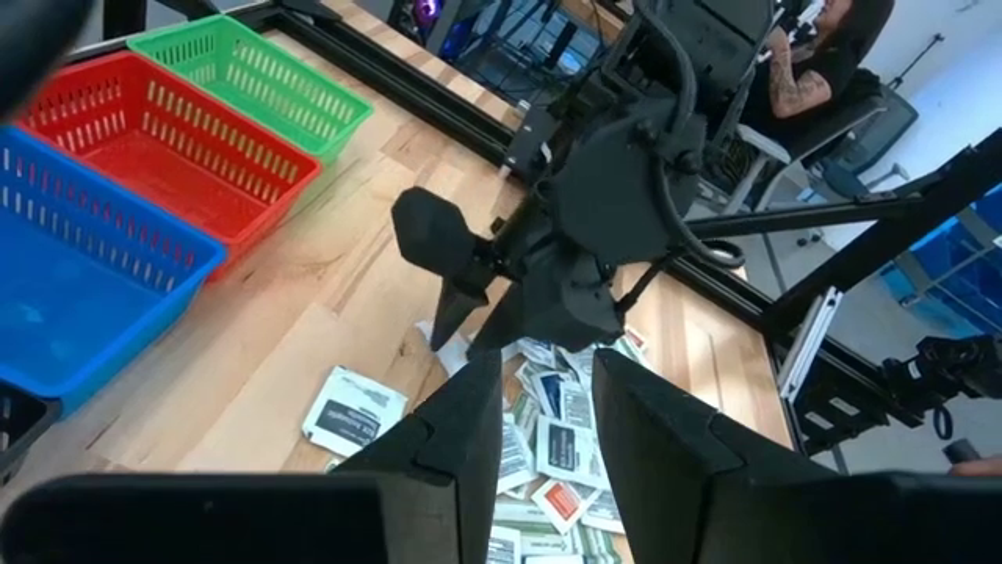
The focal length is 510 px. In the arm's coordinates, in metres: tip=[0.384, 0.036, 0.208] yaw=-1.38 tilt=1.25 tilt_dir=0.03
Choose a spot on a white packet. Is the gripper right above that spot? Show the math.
White packet: at (356, 409)
Spot straight below the gripper: below the picture
Offset right in the picture: about -0.016 m
Offset up in the picture: about 0.124 m
Picture right, in the arm's axes = (cos(yaw), sin(yaw)) = (cos(-1.38), sin(-1.38)) = (0.190, -0.982)
Picture up, in the arm's axes = (-sin(yaw), cos(yaw)) = (0.982, 0.190)
Move = offset right * picture right + offset up * picture up = -0.016 * (0.190, -0.982) + 0.124 * (0.982, 0.190) = (0.119, 0.039) m
Target = tip + move = (0.384, 0.036) + (0.119, 0.039) = (0.503, 0.075) m
Length of the move = sqrt(0.119^2 + 0.039^2) = 0.125 m
Lined up (within 0.02 m)? 0.125 >= 0.02, so no
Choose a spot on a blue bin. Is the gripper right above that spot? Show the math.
Blue bin: at (105, 265)
Spot straight below the gripper: below the picture
Offset right in the picture: about -0.182 m
Offset up in the picture: about 0.166 m
Picture right, in the arm's axes = (cos(yaw), sin(yaw)) = (cos(-1.38), sin(-1.38)) = (0.190, -0.982)
Picture up, in the arm's axes = (-sin(yaw), cos(yaw)) = (0.982, 0.190)
Move = offset right * picture right + offset up * picture up = -0.182 * (0.190, -0.982) + 0.166 * (0.982, 0.190) = (0.128, 0.210) m
Target = tip + move = (0.384, 0.036) + (0.128, 0.210) = (0.512, 0.246) m
Length of the move = sqrt(0.128^2 + 0.210^2) = 0.246 m
Lined up (within 0.02 m)? 0.246 >= 0.02, so no
